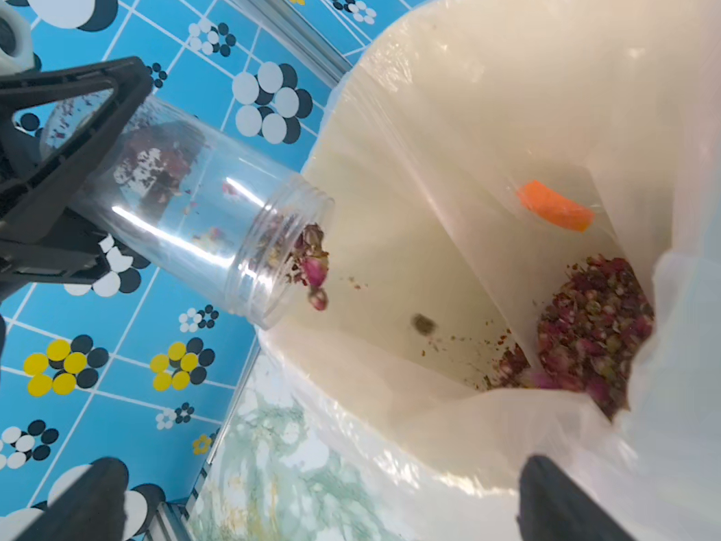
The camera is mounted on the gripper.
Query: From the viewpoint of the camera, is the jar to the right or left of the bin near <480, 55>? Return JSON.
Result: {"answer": "left"}
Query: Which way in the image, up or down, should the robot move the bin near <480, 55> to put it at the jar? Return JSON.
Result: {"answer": "down"}
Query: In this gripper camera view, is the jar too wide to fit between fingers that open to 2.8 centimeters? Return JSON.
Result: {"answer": true}
